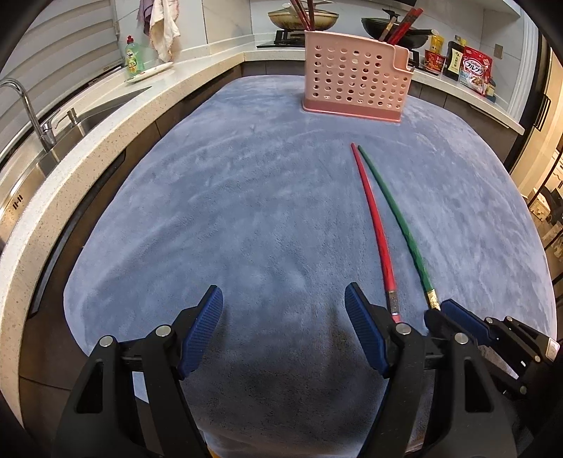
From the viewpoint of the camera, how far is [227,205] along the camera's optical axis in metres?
0.204

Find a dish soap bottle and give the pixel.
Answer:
(133, 56)

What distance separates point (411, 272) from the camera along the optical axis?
159mm

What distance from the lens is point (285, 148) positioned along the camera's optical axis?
0.842 ft

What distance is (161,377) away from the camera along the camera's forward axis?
0.160ft

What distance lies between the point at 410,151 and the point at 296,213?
0.710 ft

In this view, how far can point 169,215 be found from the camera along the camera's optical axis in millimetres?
197

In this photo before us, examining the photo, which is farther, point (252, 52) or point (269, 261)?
point (252, 52)

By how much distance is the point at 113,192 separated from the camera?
261 mm

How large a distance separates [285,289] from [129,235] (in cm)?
16.7

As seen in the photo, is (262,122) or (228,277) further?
(262,122)

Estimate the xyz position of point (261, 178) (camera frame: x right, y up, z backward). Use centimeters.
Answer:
(-2.2, 5.3, -22.4)

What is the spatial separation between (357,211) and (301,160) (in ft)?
0.302

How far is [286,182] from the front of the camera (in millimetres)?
220

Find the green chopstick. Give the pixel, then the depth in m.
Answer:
(397, 215), 0.193 m

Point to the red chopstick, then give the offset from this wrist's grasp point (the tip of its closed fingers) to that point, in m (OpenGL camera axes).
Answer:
[377,225], offset (0.087, 0.037, -0.054)

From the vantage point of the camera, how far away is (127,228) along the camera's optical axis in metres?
0.189

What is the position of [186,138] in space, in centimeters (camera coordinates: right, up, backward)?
(-14.5, 13.7, -28.6)

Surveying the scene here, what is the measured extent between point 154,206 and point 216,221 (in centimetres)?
8.2

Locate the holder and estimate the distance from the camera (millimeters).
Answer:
[353, 73], 260 millimeters
